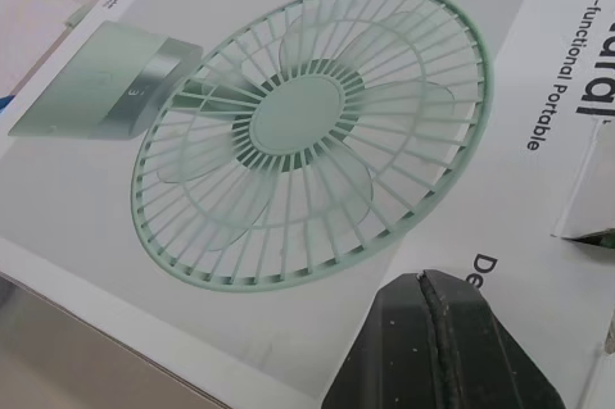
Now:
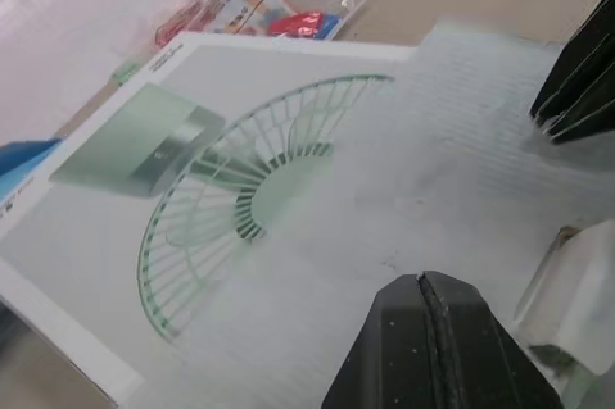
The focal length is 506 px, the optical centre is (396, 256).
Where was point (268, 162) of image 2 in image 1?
[261, 85]
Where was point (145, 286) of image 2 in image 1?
[143, 228]
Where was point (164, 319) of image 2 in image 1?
[172, 259]
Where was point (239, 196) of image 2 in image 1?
[234, 124]
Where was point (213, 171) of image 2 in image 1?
[200, 101]
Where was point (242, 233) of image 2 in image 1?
[244, 161]
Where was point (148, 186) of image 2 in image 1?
[127, 126]
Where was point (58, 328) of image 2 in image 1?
[52, 284]
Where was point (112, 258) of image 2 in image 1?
[99, 205]
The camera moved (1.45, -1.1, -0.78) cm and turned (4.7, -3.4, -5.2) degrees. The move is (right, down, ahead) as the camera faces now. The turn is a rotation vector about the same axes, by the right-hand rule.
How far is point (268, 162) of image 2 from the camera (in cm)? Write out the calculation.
Same point in image 1: (261, 85)
Lens distortion: small
Corrected for the turn = (261, 85) rotated by (-4.7, 3.4, 5.2) degrees = (309, 122)
Disparity in x = 309 - 268 = 41 px
Pixels from centre = 309 - 396 = -87 px
Depth = (focal length * move right - pixels from centre * move ahead) / disparity = (506 * 1.45 - (-87) * (-0.78)) / 41 = (733.7 - 67.86) / 41 = 665.84 / 41 = 16.2 cm
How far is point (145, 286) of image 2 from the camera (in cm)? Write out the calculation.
Same point in image 1: (143, 228)
Lens distortion: small
Corrected for the turn = (143, 228) rotated by (-4.7, 3.4, 5.2) degrees = (182, 249)
Disparity in x = 182 - 145 = 37 px
Pixels from centre = 182 - 396 = -214 px
Depth = (focal length * move right - pixels from centre * move ahead) / disparity = (506 * 1.45 - (-214) * (-0.78)) / 37 = (733.7 - 166.92) / 37 = 566.78 / 37 = 15.3 cm
